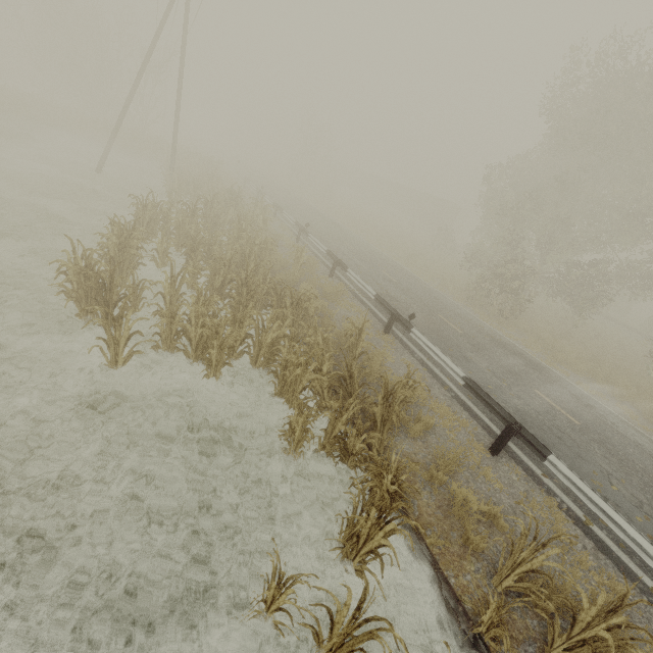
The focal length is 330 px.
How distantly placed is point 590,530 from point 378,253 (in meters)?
19.2

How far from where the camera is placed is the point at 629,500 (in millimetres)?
7348

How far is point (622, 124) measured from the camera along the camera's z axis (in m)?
16.4

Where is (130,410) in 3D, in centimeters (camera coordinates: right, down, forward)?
(-364, 156, 605)

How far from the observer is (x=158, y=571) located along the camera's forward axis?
416 cm

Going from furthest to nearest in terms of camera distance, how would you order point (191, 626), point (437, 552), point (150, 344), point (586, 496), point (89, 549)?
point (150, 344) → point (586, 496) → point (437, 552) → point (89, 549) → point (191, 626)

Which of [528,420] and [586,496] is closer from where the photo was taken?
[586,496]

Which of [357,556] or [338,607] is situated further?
[357,556]

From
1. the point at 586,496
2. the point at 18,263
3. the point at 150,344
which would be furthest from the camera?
the point at 18,263

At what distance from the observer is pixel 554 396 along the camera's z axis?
11062mm

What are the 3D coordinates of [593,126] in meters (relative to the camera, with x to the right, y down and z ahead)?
(13.85, -10.41, 16.95)

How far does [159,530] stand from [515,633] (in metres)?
5.06

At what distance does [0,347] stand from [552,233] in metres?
24.2

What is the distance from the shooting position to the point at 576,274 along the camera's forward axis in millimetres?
18703

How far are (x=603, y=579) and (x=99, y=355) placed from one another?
10237mm

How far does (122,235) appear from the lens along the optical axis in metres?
8.94

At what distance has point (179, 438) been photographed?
19.3ft

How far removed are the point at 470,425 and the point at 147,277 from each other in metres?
10.6

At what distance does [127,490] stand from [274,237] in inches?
541

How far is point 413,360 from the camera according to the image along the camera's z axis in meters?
10.5

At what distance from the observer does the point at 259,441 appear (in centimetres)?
642

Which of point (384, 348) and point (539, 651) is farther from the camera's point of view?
point (384, 348)

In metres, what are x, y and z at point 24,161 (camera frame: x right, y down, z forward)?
(-15.42, -8.43, 16.70)
